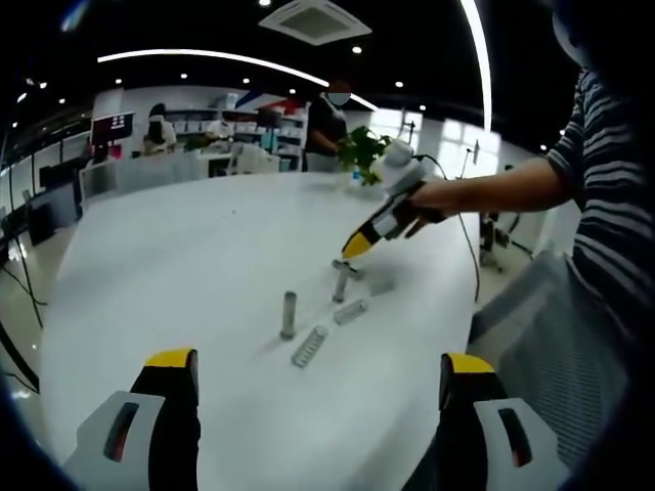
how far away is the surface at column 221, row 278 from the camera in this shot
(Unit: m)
It's roughly 0.295 m from the lens.
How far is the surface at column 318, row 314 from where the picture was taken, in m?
About 0.264 m from the camera.
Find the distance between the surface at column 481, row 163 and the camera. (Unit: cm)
Its depth is about 336.6 cm.
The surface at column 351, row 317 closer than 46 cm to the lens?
yes
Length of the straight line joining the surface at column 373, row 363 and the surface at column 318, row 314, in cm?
The distance is about 9.2 cm.
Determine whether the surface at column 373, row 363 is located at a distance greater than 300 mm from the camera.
no
